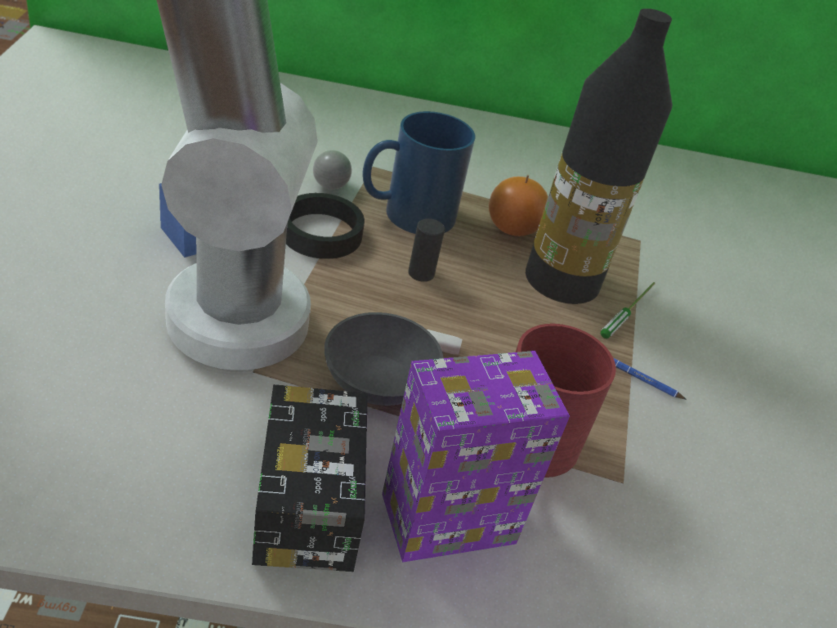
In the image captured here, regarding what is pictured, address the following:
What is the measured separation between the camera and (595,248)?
0.895 metres

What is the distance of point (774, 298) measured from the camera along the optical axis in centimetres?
102.0

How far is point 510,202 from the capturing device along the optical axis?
3.224ft

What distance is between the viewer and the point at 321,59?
1.240 m

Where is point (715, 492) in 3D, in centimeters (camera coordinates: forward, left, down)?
(77.1, -26.9, 16.2)

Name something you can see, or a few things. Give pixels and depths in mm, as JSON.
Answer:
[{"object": "cylinder", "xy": [426, 249], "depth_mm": 901}]

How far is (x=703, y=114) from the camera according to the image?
124.7 cm

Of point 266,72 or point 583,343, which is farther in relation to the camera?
point 583,343

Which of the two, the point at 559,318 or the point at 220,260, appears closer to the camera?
the point at 220,260

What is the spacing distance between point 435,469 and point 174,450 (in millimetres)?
244

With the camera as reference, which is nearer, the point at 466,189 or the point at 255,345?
the point at 255,345

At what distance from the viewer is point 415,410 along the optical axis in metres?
0.605

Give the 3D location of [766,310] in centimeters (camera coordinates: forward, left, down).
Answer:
(99.8, -40.8, -0.4)

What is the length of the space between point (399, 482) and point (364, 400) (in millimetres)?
75

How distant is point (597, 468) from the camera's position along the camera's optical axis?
76.8 cm

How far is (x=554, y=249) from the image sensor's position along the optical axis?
0.910m

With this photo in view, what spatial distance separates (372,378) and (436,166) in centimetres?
26.7

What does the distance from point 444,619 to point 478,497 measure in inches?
3.72
